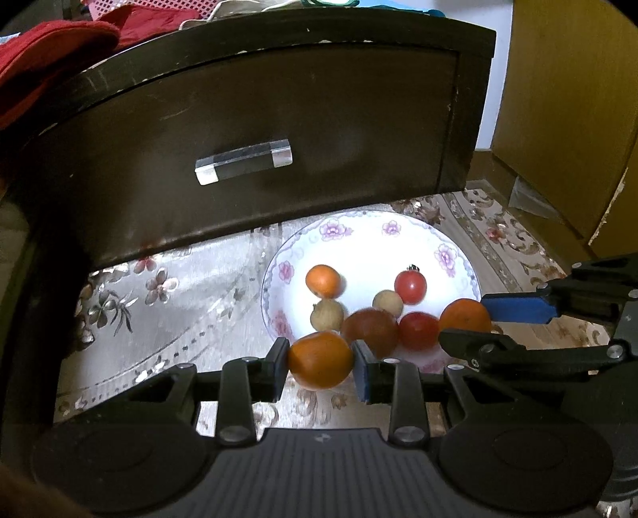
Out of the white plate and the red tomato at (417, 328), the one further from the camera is the white plate.
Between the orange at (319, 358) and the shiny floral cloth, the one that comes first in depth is the orange.
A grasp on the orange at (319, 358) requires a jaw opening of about 0.030 meters.
